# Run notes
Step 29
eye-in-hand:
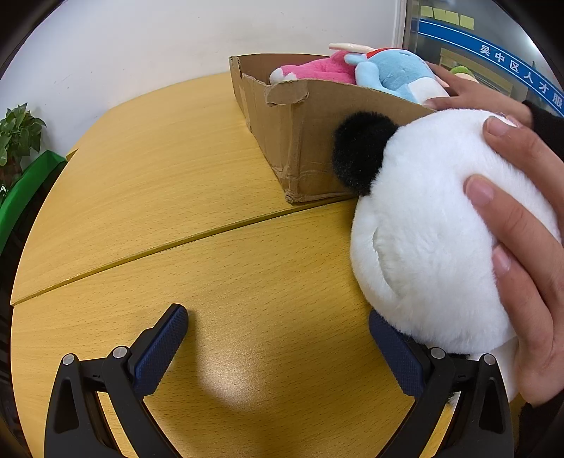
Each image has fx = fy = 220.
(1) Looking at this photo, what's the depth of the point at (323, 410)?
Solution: roughly 7.8 cm
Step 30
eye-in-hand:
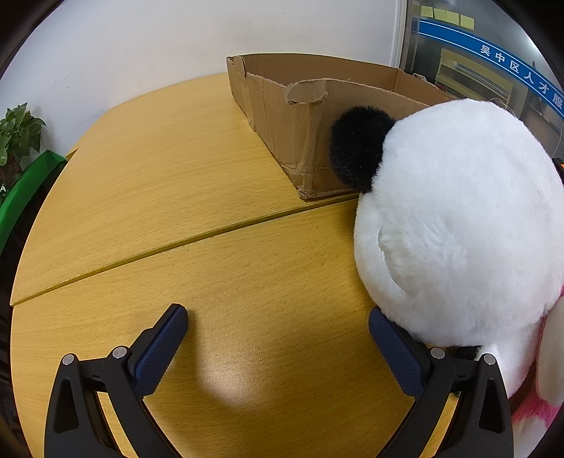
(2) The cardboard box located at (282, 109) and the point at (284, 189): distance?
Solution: roughly 6.2 cm
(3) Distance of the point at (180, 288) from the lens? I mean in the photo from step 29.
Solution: roughly 11.5 cm
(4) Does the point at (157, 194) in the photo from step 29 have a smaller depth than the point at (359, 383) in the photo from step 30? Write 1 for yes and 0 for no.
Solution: 0
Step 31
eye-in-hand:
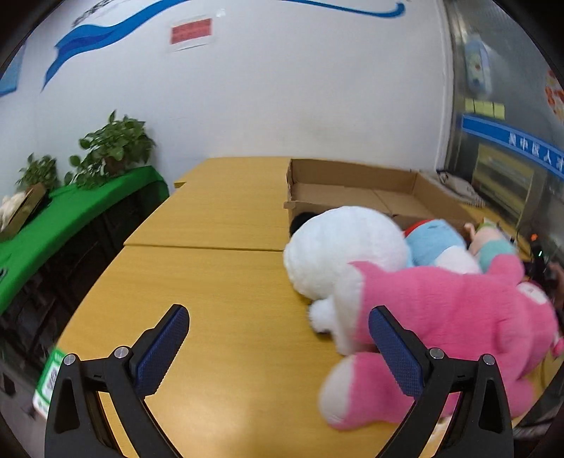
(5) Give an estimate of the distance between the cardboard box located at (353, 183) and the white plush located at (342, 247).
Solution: roughly 53.1 cm
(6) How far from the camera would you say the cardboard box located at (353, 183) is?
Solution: roughly 67.2 cm
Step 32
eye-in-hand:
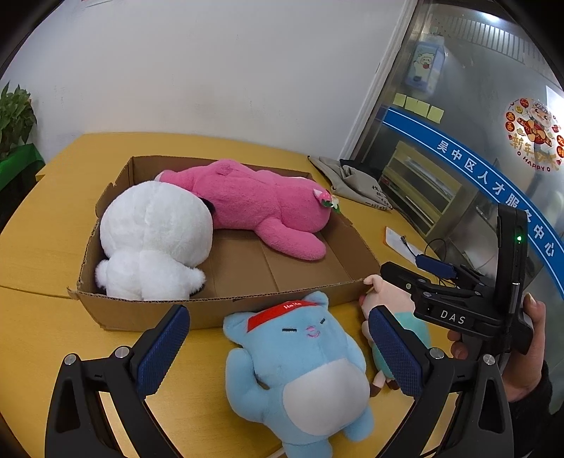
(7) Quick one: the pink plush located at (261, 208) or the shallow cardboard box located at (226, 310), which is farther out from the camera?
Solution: the pink plush
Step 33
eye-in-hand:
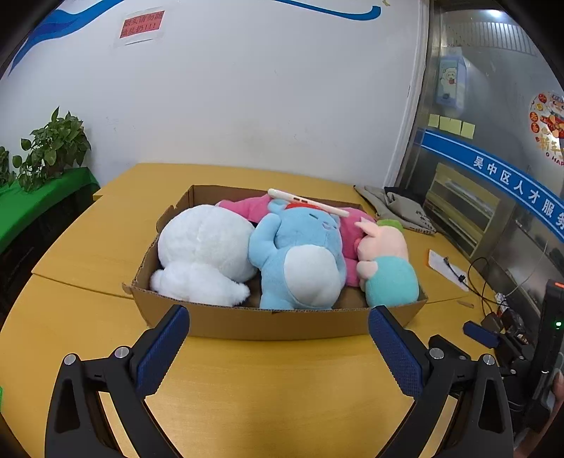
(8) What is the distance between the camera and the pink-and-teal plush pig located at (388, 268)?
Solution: roughly 30.2 cm
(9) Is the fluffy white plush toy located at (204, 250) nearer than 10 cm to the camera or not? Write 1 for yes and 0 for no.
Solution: 0
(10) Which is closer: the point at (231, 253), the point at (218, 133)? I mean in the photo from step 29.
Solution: the point at (231, 253)
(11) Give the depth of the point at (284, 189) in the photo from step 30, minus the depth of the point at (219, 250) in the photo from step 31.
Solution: -22.8 cm
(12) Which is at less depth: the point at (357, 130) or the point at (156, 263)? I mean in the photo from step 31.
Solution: the point at (156, 263)
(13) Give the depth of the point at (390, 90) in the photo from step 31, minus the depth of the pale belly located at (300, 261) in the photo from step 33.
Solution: 55.4 cm
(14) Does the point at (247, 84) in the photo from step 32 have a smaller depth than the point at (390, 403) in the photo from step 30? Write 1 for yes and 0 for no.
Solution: 0
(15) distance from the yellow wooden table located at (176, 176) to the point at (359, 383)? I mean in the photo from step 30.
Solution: roughly 21.0 cm
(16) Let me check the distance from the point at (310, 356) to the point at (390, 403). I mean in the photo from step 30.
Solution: roughly 5.4 cm
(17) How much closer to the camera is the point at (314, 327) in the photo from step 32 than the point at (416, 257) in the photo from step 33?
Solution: 35.8 cm
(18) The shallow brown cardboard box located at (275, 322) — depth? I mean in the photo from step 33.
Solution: roughly 23.4 cm
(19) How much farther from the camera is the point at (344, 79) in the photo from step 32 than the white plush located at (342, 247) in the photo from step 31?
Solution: 55.6 cm
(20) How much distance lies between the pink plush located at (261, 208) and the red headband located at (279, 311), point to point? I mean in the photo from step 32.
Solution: roughly 20.2 cm
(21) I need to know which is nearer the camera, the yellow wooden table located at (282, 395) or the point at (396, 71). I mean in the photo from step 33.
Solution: the yellow wooden table located at (282, 395)
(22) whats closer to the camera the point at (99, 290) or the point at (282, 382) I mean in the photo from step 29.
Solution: the point at (282, 382)
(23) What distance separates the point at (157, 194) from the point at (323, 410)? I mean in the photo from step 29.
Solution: roughly 19.5 cm
